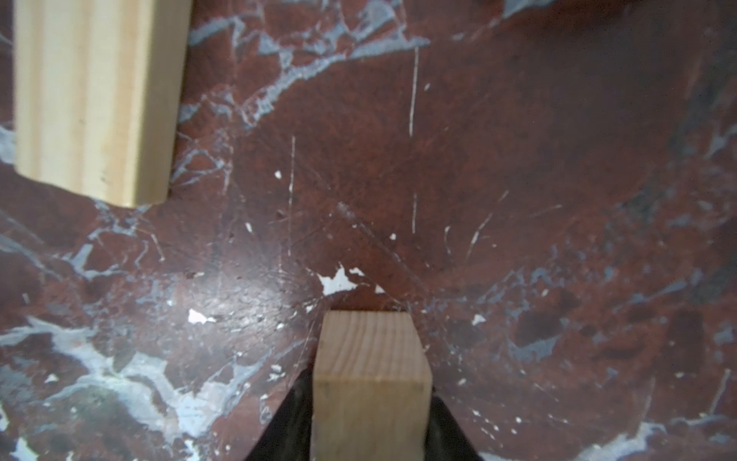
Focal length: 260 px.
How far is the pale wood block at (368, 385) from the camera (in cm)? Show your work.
Actual size ≈ 2.9 cm
Opposite edges: (313, 385), (431, 387)
Size in the image = √((431 − 313)² + (387 − 385)²) = 118 px
Distance = focal length × actual size / size in the image = 260 × 2.9 / 118 = 6.4 cm
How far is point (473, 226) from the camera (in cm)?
8.5
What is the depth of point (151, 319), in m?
0.090
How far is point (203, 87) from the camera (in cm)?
7.4
